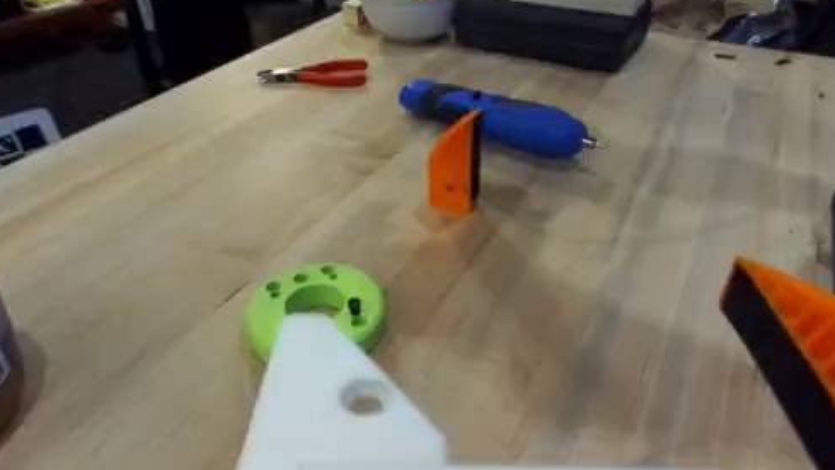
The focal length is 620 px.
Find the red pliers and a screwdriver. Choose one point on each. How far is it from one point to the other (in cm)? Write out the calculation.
Red pliers: at (316, 74), depth ≈ 75.4 cm
Screwdriver: at (495, 114), depth ≈ 60.0 cm
Offset in the image plane ≈ 22.0 cm
Depth offset = 75.4 - 60.0 = 15.4 cm
Distance = sqrt(offset in the image plane^2 + depth offset^2) = sqrt(22.0^2 + 15.4^2) = 26.9 cm
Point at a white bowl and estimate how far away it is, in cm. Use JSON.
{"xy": [409, 2], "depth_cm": 80.7}
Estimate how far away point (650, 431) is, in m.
0.346
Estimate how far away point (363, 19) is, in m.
0.927
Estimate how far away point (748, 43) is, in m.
1.413
